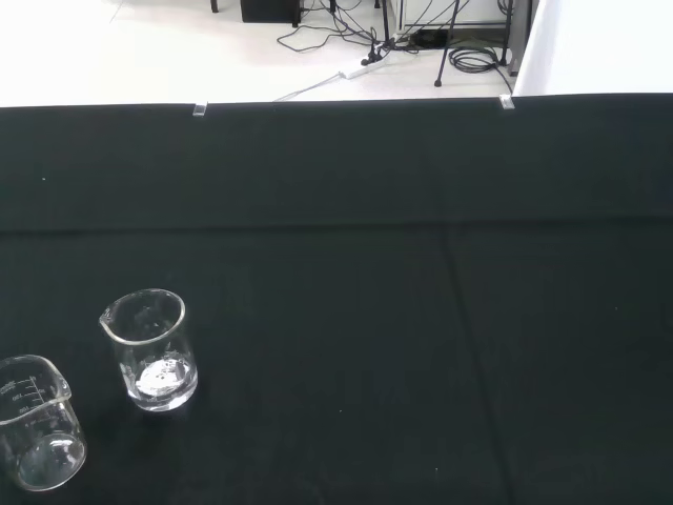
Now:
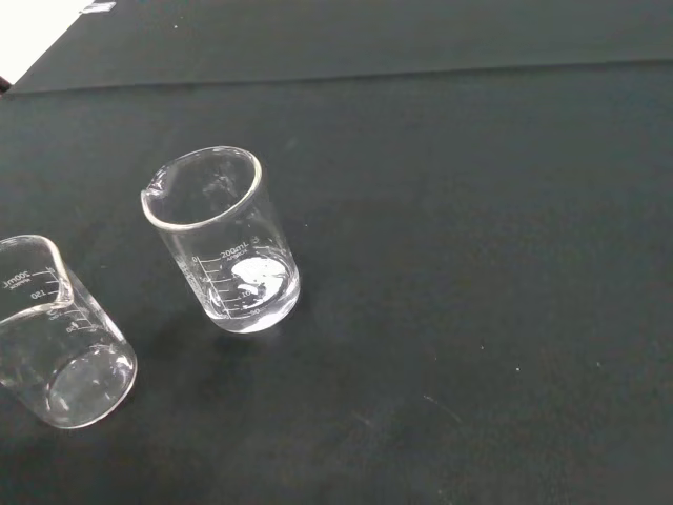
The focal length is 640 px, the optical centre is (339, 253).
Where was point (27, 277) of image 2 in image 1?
[14, 384]
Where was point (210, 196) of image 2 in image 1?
[140, 320]
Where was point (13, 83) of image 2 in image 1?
out of view
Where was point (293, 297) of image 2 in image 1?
[194, 384]
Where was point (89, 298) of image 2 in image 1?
[63, 396]
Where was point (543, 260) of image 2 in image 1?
[350, 351]
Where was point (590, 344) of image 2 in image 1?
[379, 398]
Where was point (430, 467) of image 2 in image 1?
[299, 478]
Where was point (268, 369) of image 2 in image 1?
[185, 435]
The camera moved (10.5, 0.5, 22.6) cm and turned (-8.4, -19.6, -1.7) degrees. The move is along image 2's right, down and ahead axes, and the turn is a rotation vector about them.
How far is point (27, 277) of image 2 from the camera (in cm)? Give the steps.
Same point in image 1: (14, 384)
Lens distortion: small
With the camera's turn undone = (14, 384) rotated by (8.4, 19.6, 1.7) degrees = (258, 274)
Parallax in x = 258 - 27 = 231 px
Pixels from centre = 258 - 339 = -81 px
Depth = (focal length * move right - pixels from centre * move ahead) / parallax = (640 * 10.5 - (-81) * 22.6) / 231 = (6720 - (-1830.6)) / 231 = 8550.6 / 231 = 37.0 cm
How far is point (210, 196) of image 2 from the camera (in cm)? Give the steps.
Same point in image 1: (140, 320)
Lens distortion: small
With the camera's turn undone = (140, 320) rotated by (8.4, 19.6, 1.7) degrees = (365, 222)
Parallax in x = 365 - 210 = 155 px
Pixels from centre = 365 - 339 = 26 px
Depth = (focal length * move right - pixels from centre * move ahead) / parallax = (640 * 10.5 - 26 * 22.6) / 155 = (6720 - 587.6) / 155 = 6132.4 / 155 = 39.6 cm
